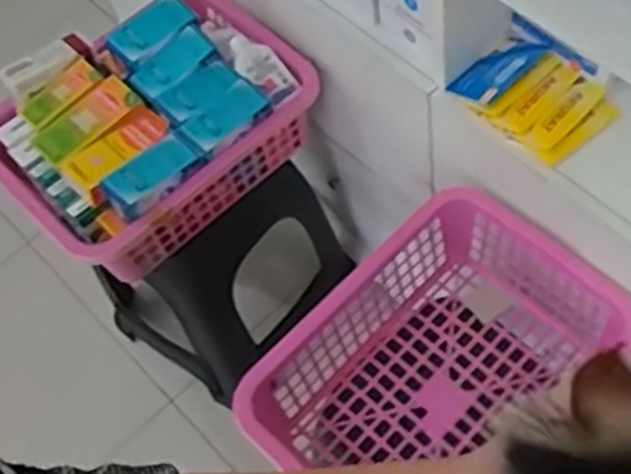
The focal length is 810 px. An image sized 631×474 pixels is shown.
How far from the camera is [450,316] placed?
1090mm

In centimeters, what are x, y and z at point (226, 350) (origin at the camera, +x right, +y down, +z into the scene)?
(-15.3, 20.0, 147.9)

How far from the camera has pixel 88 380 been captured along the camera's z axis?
166.6 centimetres

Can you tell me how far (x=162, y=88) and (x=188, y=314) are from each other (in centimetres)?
47.4

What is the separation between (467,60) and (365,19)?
0.148 m

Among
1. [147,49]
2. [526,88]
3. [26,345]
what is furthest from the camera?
[26,345]

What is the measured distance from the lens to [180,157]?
109.3 centimetres

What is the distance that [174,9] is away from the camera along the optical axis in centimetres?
117.0

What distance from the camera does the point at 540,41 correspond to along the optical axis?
3.234 feet

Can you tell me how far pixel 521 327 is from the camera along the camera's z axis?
1.055 metres

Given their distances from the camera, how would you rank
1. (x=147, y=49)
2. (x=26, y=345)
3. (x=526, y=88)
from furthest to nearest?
(x=26, y=345)
(x=147, y=49)
(x=526, y=88)

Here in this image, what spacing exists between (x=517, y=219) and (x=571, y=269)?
0.092m

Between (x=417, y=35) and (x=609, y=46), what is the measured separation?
25.4 centimetres

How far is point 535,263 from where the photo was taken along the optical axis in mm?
1009

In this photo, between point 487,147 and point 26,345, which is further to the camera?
point 26,345

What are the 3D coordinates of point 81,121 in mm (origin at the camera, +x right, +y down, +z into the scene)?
(-311, -156, 1148)

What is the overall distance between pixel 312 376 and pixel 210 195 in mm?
298

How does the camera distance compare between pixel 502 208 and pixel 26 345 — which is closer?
pixel 502 208

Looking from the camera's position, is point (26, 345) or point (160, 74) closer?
point (160, 74)

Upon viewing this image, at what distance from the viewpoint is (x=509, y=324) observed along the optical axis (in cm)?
106.3

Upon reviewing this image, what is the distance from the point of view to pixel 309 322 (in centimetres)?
97.9

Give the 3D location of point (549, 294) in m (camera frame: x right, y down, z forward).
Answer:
(0.301, 0.074, 1.018)

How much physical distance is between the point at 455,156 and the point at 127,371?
35.58 inches
